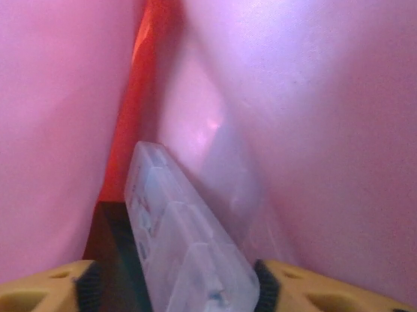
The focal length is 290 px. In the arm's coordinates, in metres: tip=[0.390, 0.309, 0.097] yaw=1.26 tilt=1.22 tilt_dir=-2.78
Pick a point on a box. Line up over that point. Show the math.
Box: pixel (188, 260)
Going straight down, the gripper lands at: (183, 280)
Offset right in the picture ≈ 0.004 m
Offset up in the picture ≈ 0.005 m
Picture right, in the arm's axes = (cos(yaw), sin(yaw)) = (cos(1.26), sin(1.26)) = (0.306, 0.952)
Picture up, in the arm's axes = (-sin(yaw), cos(yaw)) = (-0.952, 0.306)
Move = offset right * picture right + offset up * picture up = 0.004 * (0.306, 0.952) + 0.005 * (-0.952, 0.306) = (-0.004, 0.005) m
Goal = tip + move = (0.390, 0.309) + (-0.004, 0.005) = (0.386, 0.314) m
Length of the move = sqrt((-0.004)^2 + 0.005^2) = 0.006 m
Lined up already (within 0.02 m)? 0.006 < 0.02, so yes
